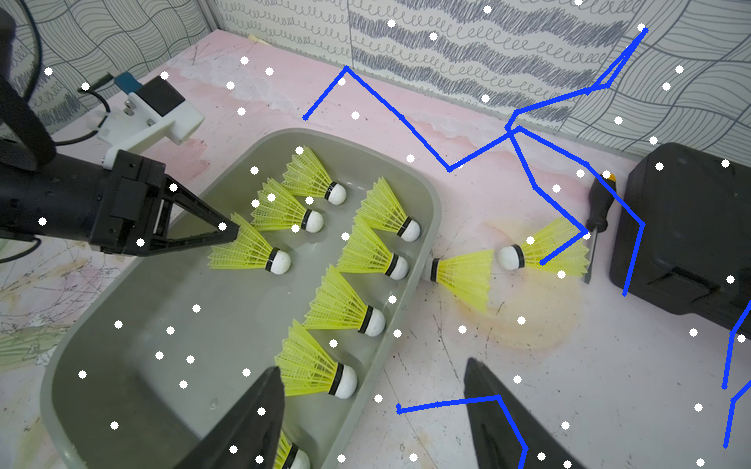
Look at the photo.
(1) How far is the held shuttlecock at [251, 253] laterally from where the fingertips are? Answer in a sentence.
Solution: The TCP must translate sideways to align with the held shuttlecock at [251, 253], by 134 mm to the left.
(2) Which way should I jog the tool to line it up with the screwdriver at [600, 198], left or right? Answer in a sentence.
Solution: The screwdriver at [600, 198] is positioned to the gripper's right.
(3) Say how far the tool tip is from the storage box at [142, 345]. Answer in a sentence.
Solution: Measured from the fingertips, the storage box at [142, 345] is 308 mm away.
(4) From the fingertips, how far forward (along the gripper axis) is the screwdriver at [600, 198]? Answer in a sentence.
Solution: Along where the gripper points, the separation between its tips and the screwdriver at [600, 198] is 257 mm.
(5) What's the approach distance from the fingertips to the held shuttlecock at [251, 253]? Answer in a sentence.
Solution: Projected onto the approach axis, the distance from the fingertips to the held shuttlecock at [251, 253] comes to 185 mm.
